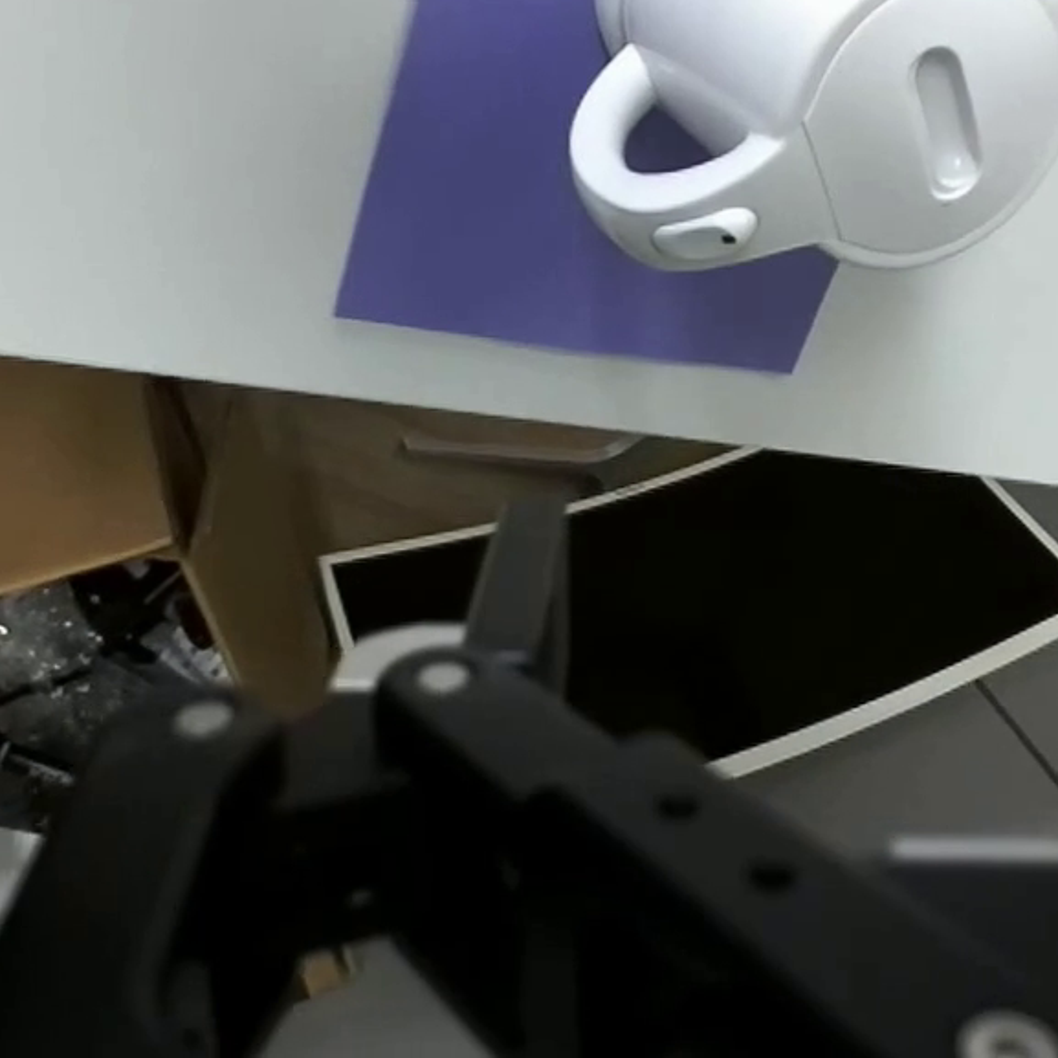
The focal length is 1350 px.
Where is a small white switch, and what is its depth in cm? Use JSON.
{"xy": [708, 235], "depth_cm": 47.1}
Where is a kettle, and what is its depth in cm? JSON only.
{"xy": [787, 15], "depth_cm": 45.3}
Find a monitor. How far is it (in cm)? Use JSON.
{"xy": [787, 584], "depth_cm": 149.5}
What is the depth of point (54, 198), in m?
0.55
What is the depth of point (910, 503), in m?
1.58
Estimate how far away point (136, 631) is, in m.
1.09
